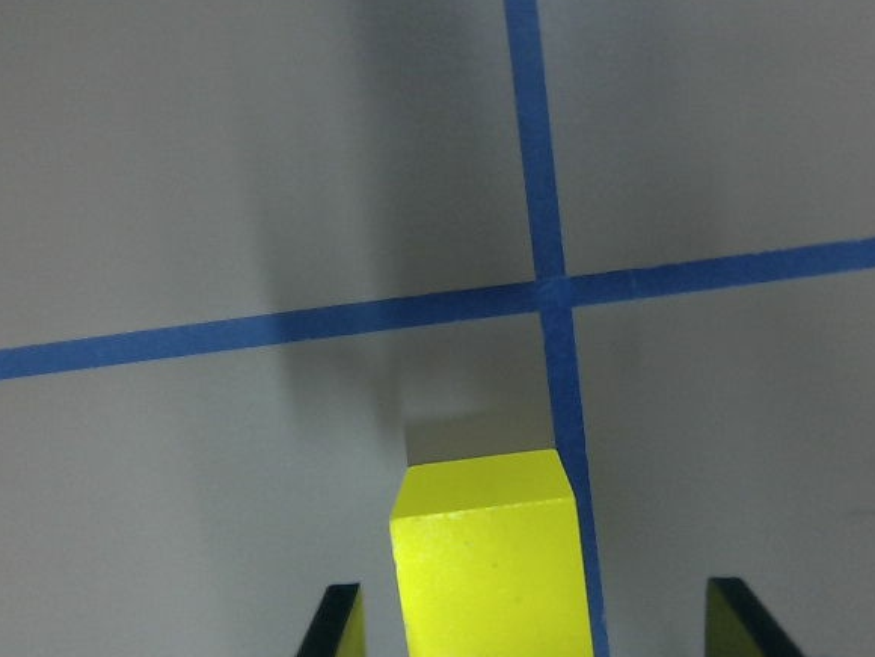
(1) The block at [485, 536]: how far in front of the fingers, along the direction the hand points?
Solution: 0.9 in
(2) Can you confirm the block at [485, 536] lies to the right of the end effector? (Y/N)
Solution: N
